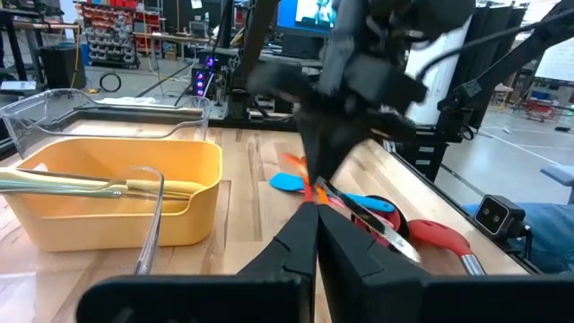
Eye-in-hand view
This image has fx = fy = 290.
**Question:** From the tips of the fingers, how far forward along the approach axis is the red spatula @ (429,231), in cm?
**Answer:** Approximately 22.3 cm.

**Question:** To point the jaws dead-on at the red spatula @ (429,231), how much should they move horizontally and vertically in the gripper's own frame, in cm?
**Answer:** Move 16.8 cm to the right and 15.3 cm down.

